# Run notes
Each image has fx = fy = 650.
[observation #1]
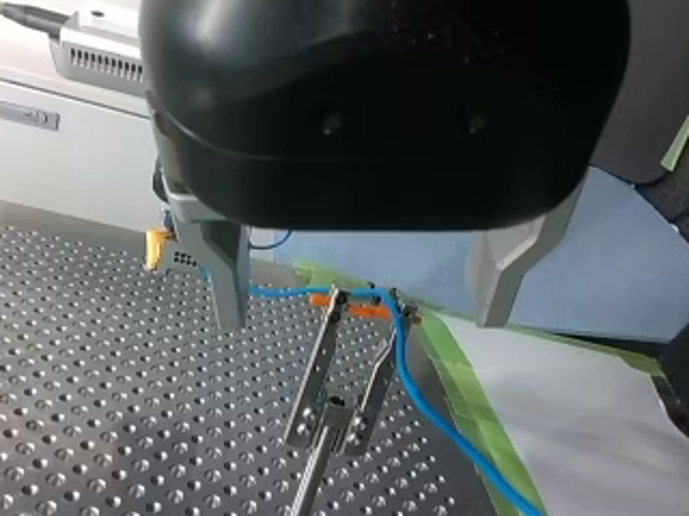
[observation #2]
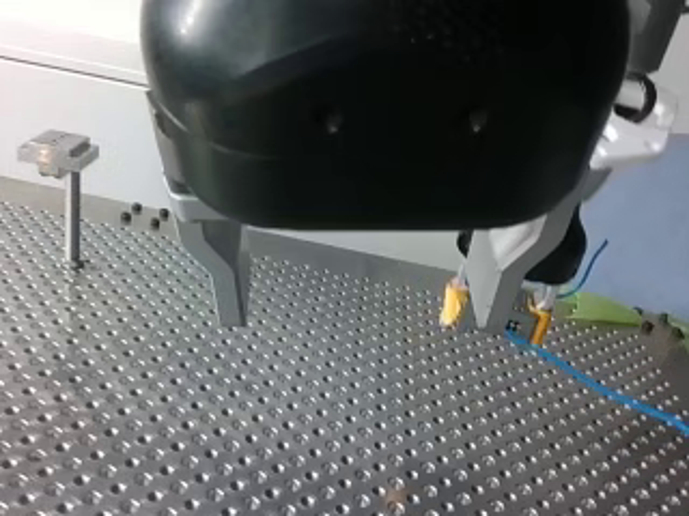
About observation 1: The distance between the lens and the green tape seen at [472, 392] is 0.560 m.
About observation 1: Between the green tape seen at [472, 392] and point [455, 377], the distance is 0.025 m.
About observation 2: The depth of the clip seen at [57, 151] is 0.459 m.
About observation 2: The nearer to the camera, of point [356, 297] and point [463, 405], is point [463, 405].
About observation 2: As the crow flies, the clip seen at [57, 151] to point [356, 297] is 0.279 m.
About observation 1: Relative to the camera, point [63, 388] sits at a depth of 0.392 m.
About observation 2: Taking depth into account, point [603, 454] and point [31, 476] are 0.364 m apart.
